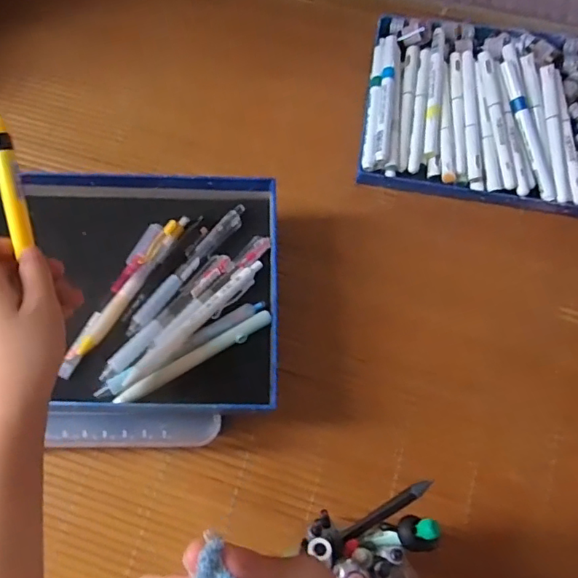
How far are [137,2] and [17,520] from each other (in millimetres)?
577

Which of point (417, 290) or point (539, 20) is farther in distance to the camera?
point (539, 20)

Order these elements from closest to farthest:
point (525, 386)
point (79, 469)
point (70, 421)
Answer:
point (70, 421), point (79, 469), point (525, 386)

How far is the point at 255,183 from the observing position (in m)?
0.416

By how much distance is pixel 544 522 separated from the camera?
406mm

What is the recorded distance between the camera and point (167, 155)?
50.1 cm

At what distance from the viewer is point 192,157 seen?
1.656 feet

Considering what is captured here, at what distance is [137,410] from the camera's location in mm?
345

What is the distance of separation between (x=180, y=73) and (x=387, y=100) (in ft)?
0.728

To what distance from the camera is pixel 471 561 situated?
0.390m

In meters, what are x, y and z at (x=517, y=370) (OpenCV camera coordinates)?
(0.195, 0.072, 0.454)

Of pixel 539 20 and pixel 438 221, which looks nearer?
pixel 438 221

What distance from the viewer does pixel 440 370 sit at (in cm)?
44.6

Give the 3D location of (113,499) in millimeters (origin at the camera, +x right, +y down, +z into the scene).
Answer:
(-142, 169, 382)

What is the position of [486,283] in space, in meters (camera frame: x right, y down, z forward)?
(0.178, -0.004, 0.479)

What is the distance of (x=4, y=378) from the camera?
0.231 m

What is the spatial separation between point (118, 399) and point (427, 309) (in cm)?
28.3

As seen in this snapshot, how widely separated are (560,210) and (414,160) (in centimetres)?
14.0

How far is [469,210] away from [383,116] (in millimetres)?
121

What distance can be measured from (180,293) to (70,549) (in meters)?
0.216

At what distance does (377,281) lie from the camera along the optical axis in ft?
1.557

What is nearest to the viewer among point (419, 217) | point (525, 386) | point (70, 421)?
point (70, 421)

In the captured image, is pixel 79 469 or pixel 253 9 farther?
pixel 253 9
